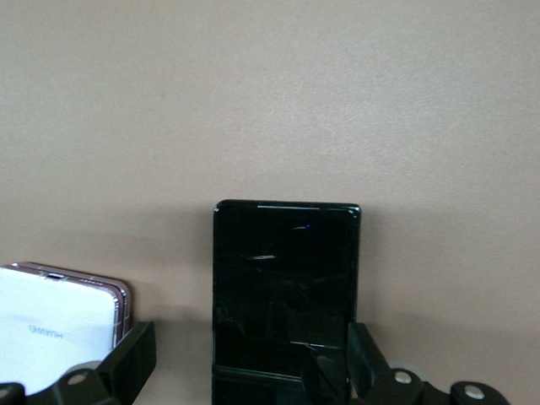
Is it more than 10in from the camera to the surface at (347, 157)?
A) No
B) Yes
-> A) No
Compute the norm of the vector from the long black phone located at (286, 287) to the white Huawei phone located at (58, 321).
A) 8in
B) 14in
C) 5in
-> C) 5in
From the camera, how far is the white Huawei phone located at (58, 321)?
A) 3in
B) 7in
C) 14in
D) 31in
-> B) 7in
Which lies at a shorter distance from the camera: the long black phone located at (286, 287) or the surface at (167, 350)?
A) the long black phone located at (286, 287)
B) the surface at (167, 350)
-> A) the long black phone located at (286, 287)
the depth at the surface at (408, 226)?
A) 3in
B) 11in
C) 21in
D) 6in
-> D) 6in
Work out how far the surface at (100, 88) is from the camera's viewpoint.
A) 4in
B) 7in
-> B) 7in
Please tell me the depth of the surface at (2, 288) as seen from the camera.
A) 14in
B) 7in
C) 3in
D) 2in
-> B) 7in
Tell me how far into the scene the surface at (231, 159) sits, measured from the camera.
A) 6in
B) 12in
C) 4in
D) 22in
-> A) 6in
